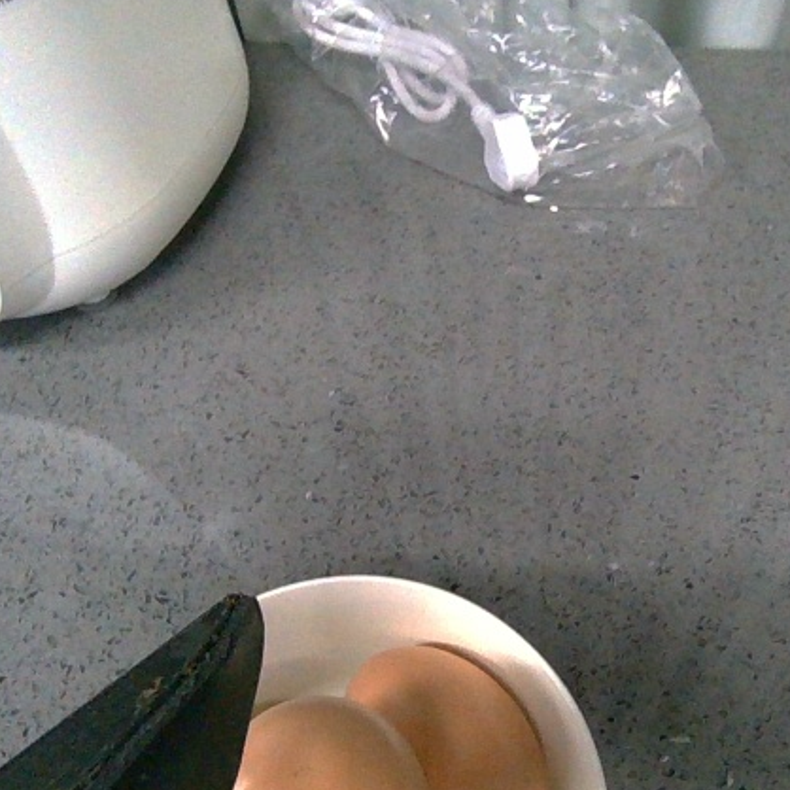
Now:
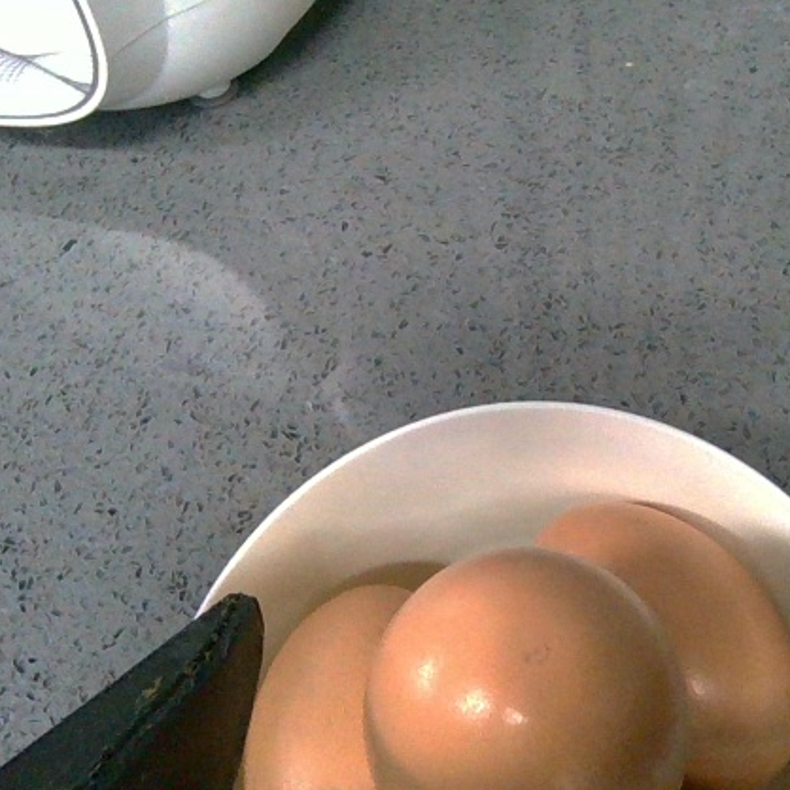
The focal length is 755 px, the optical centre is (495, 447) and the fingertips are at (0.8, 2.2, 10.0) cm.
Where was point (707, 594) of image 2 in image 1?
[472, 718]
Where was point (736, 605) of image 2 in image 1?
[496, 724]
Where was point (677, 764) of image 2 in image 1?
out of view
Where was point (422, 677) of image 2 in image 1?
[241, 787]
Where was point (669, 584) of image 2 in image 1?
[444, 711]
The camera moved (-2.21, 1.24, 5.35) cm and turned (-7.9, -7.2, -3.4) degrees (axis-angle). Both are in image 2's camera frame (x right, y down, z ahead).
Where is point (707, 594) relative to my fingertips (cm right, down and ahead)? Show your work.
Match in image 1: (472, 718)
Lens distortion: small
Without the rotation = (472, 718) rotated by (7.9, 7.2, 3.4) degrees = (554, 607)
Disparity in x = 554 - 707 = -153 px
Pixels from centre = 554 - 495 = 59 px
Depth = (focal length × move right - pixels from centre × move ahead) / disparity = (755 × (-2.21) - 59 × 5.35) / (-153) = (-1668.55 - 315.65) / (-153) = -1984.2 / (-153) = 13.0 cm
Right of the camera = (x - centre x) × depth / focal length = (707 - 495) × 13.0 / 755 = 3.7 cm
Down from the camera = (y - centre y) × depth / focal length = (594 - 447) × 13.0 / 755 = 2.5 cm
Offset = (right, down, depth) - fingertips = (3.7, 2.5, 13.0) - (0.8, 2.2, 10.0) = (2.9, 0.3, 3.0) cm
Between the fingers? no
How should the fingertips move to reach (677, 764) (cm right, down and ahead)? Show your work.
Match in image 1: out of view, so can't triangulate
Depth by eye ≈ 8.8 cm
Right of the camera = (x - centre x) × depth / focal length = (677 - 495) × 8.8 / 755 = 2.1 cm
Down from the camera = (y - centre y) × depth / focal length = (764 - 447) × 8.8 / 755 = 3.7 cm
Offset = (right, down, depth) - fingertips = (2.1, 3.7, 8.8) - (0.8, 2.2, 10.0) = (1.3, 1.5, -1.2) cm
Between the fingers? yes
